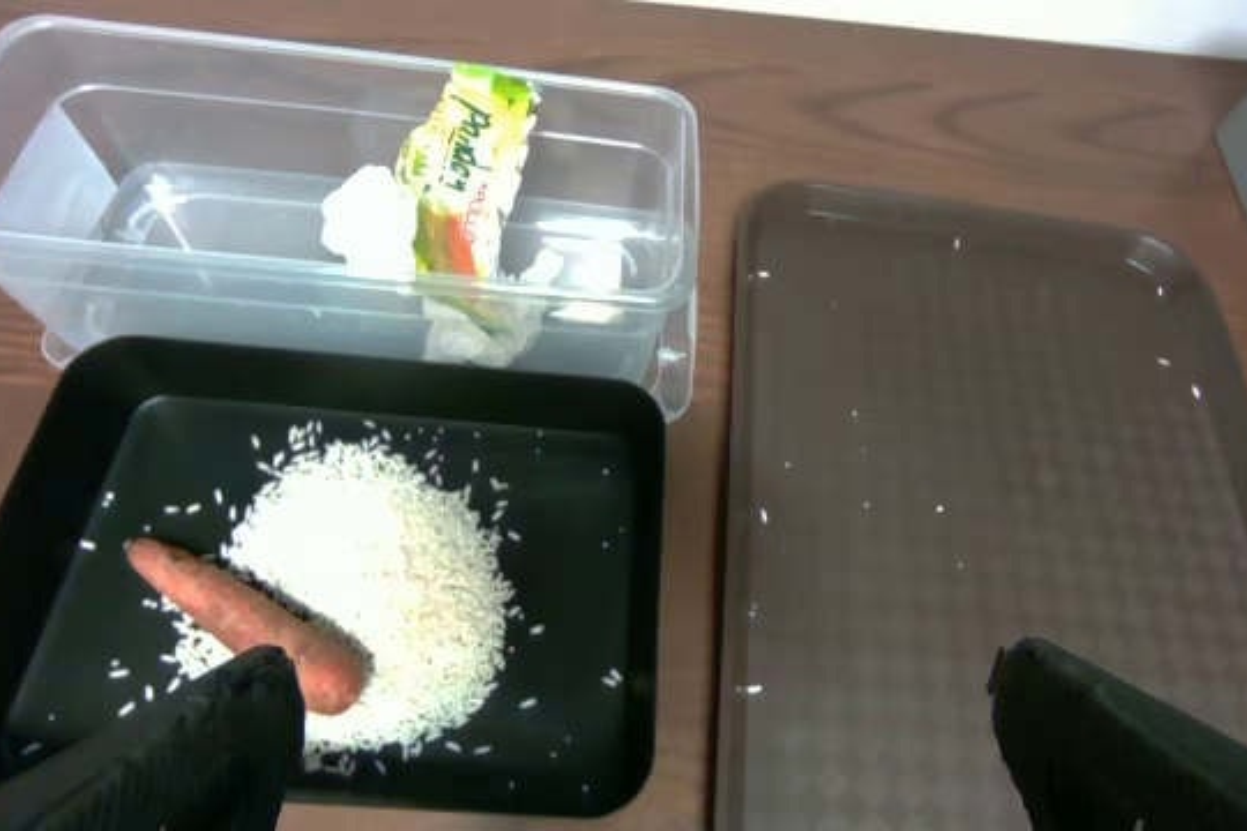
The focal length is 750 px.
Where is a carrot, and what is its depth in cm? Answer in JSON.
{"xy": [225, 603], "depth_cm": 31.0}
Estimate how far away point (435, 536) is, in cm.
35.3
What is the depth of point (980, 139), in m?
0.531
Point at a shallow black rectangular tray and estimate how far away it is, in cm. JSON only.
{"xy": [162, 405], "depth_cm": 37.1}
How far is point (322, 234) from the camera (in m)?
0.406
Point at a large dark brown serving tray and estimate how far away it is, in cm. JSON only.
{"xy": [1003, 485], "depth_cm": 40.0}
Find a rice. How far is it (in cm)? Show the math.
Location: (409, 589)
Endpoints: (312, 450), (440, 731)
Apparent span = √((440 − 312)² + (731 − 450)²) = 309 px
Actual span ≈ 14.8 cm
Distance = focal length × actual span ÷ apparent span = 750 × 14.8 ÷ 309 = 35.9 cm
